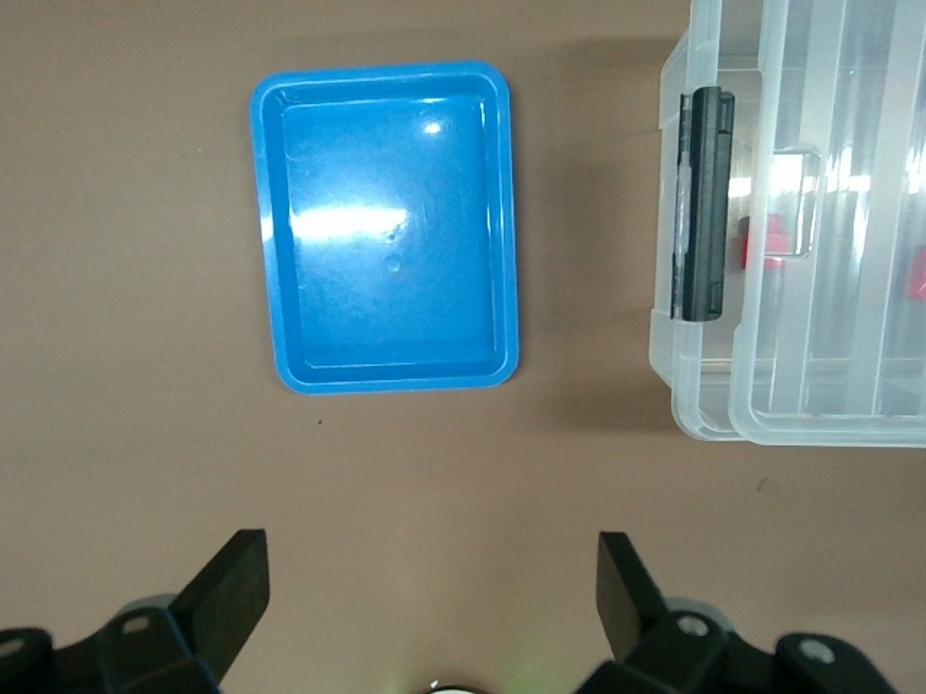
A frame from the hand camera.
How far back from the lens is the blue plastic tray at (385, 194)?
0.605 m

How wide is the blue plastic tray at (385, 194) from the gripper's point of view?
0.262 m

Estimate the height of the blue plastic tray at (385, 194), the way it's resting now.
0.029 m

